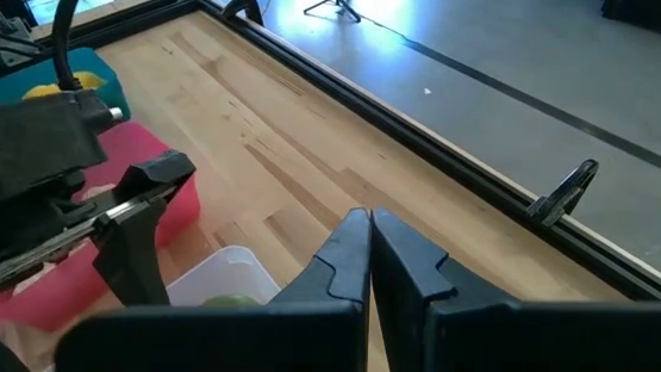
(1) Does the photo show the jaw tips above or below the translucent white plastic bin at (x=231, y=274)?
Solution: above
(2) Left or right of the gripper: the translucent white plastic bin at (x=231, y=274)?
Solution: left
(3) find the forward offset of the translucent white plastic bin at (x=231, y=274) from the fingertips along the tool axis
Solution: 6.1 inches
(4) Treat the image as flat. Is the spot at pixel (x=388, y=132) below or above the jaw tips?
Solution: above
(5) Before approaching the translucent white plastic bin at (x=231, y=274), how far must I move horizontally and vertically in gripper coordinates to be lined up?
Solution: left 3.7 inches; down 5.3 inches
